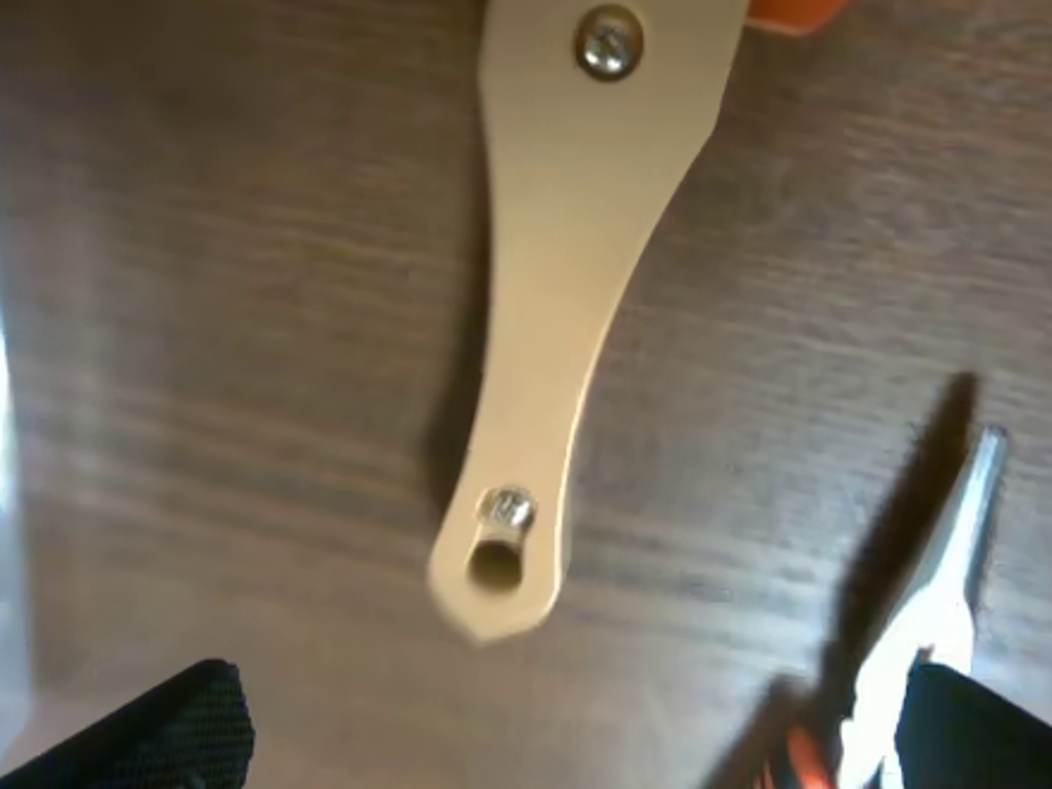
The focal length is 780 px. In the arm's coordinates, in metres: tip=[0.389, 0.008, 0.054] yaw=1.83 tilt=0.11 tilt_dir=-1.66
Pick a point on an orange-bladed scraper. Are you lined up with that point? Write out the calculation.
Orange-bladed scraper: at (572, 278)
Where the gripper would land: (602, 476)
Offset right in the picture ≈ -0.004 m
Offset up in the picture ≈ 0.043 m
Picture right, in the arm's axes = (cos(yaw), sin(yaw)) = (cos(1.83), sin(1.83)) = (-0.256, 0.967)
Picture up, in the arm's axes = (-sin(yaw), cos(yaw)) = (-0.967, -0.256)
Move = offset right × picture right + offset up × picture up = -0.004 × (-0.256, 0.967) + 0.043 × (-0.967, -0.256) = (-0.041, -0.015) m
Goal = tip + move = (0.389, 0.008) + (-0.041, -0.015) = (0.348, -0.007) m
Distance to move = √((-0.041)² + (-0.015)²) = 0.044 m
Lined up (within 0.02 m)? 0.044 ≥ 0.02, so no
